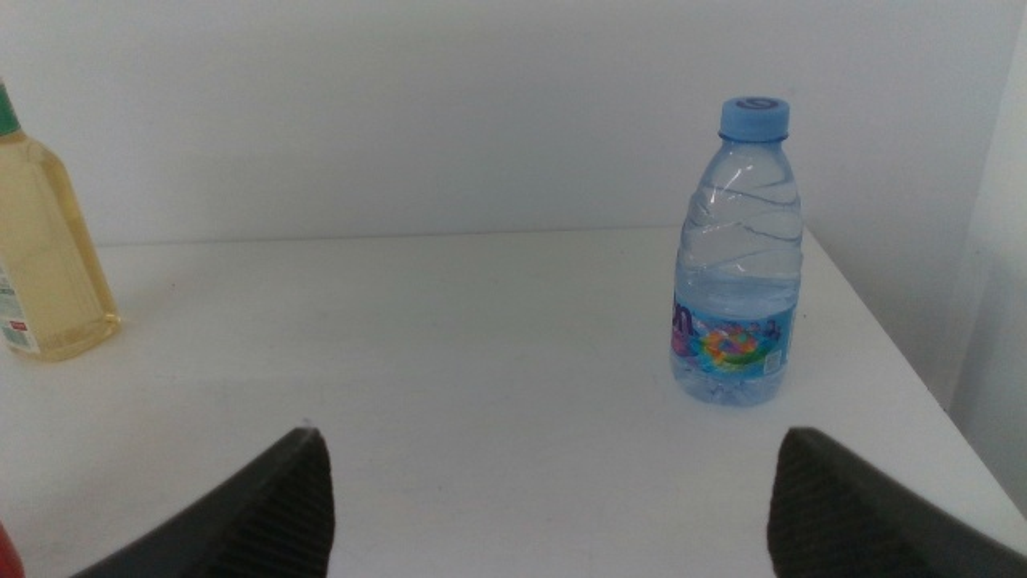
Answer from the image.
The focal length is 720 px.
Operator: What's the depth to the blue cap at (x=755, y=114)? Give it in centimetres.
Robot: 33.2 cm.
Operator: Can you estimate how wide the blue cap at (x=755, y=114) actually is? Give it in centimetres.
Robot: 3.0 cm.
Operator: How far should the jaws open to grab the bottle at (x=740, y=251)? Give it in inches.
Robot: 2.4 in.
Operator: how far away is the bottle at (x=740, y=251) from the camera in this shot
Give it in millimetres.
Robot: 362 mm.
